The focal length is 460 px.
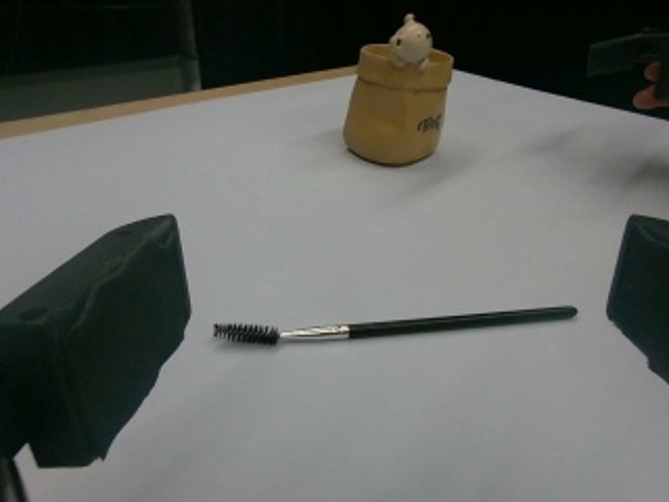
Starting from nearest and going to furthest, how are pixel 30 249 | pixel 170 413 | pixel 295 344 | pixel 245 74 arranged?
pixel 170 413
pixel 295 344
pixel 30 249
pixel 245 74

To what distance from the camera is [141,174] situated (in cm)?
32.8

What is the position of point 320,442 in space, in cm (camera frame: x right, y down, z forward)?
(-0.4, 6.6, 15.8)

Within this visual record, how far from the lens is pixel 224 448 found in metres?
0.15

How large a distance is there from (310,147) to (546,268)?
22.0 centimetres

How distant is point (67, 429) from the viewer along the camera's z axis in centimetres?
6.4

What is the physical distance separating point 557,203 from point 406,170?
0.12m

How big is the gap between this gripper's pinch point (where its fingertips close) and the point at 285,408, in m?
0.09

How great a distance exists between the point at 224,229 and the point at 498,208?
187mm

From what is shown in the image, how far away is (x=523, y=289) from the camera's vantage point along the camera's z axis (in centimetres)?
23.6

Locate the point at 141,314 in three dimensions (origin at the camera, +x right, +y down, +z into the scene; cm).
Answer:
(-3.1, 1.0, 7.6)

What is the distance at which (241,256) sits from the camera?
250 millimetres

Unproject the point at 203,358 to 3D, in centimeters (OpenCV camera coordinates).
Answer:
(-5.3, 4.4, 18.8)

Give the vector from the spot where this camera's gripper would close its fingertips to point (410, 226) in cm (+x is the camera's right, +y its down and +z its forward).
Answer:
(3.1, -1.7, 17.6)

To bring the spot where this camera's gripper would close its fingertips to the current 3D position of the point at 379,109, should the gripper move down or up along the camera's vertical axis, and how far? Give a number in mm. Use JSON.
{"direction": "up", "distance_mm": 108}

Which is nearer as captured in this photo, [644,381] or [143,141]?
[644,381]

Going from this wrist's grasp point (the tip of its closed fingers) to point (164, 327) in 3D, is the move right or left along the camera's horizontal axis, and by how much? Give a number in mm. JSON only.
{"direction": "left", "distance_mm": 47}

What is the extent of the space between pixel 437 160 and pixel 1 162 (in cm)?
32.5

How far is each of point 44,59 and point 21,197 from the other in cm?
159.2

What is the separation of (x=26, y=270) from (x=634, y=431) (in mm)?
279

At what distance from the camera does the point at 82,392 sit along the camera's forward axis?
6.4 centimetres

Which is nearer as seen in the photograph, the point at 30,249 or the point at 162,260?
the point at 162,260

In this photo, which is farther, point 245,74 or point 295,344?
point 245,74

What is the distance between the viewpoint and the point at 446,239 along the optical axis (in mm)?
276

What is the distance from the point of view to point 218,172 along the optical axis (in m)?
0.34

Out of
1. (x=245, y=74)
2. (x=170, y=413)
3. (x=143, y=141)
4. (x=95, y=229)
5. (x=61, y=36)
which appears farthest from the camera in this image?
(x=245, y=74)

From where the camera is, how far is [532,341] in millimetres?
203
